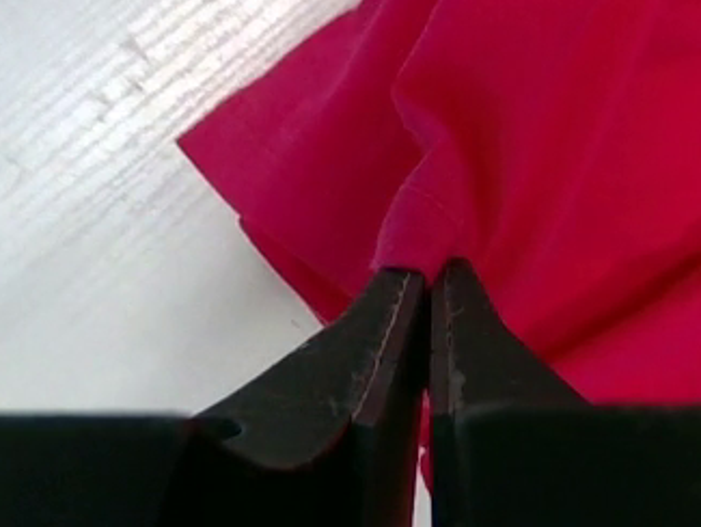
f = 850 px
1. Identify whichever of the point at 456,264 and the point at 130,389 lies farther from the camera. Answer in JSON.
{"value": "point at 130,389"}
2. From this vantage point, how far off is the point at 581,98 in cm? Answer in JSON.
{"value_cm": 21.8}
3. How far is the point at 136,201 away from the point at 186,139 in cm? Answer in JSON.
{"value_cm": 2.3}
